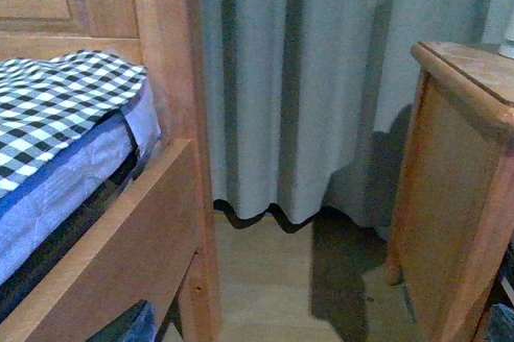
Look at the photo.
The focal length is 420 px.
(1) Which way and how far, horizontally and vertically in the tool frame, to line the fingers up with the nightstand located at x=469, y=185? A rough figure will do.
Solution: right 0.20 metres; down 0.11 metres
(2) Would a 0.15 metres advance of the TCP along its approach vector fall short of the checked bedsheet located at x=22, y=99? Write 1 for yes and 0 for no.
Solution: 1
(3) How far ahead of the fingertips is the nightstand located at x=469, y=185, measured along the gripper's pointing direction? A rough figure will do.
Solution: 0.34 metres
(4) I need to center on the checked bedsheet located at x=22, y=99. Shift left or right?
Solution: left
